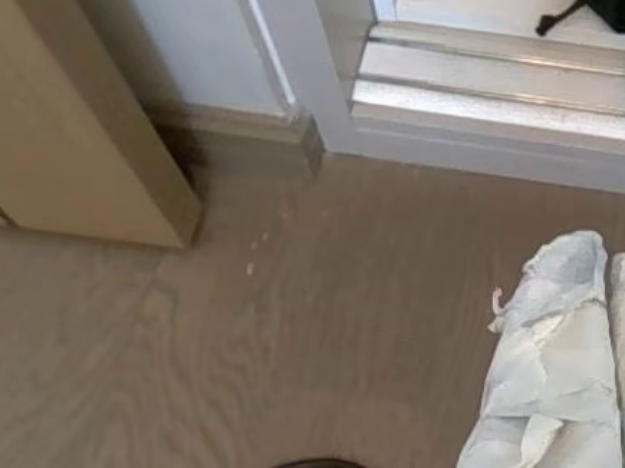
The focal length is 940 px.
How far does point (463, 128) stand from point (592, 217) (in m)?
0.138

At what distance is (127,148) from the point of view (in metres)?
0.725

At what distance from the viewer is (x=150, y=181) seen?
2.518 feet

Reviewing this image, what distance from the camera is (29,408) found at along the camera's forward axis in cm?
83.0

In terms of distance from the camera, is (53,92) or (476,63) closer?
(53,92)

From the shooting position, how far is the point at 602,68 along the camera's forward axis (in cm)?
79.7

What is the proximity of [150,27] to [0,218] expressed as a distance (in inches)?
8.96

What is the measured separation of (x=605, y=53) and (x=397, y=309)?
0.954ft

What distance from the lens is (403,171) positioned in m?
0.869

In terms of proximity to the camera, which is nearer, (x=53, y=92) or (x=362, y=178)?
(x=53, y=92)

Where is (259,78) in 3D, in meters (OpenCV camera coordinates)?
(-0.038, -0.125, 0.789)

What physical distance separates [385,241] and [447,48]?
18.2 centimetres

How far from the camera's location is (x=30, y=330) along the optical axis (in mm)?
866

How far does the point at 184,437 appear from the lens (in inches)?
31.01

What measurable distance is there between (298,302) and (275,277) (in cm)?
3.3

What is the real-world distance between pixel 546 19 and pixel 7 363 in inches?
21.84

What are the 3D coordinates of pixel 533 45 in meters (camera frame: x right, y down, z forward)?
(0.198, -0.170, 0.824)

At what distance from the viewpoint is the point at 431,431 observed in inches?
29.27

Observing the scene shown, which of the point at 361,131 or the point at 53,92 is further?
the point at 361,131

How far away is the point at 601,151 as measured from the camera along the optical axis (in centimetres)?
78.2

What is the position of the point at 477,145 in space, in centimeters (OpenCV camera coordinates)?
(14.8, -7.9, 82.6)
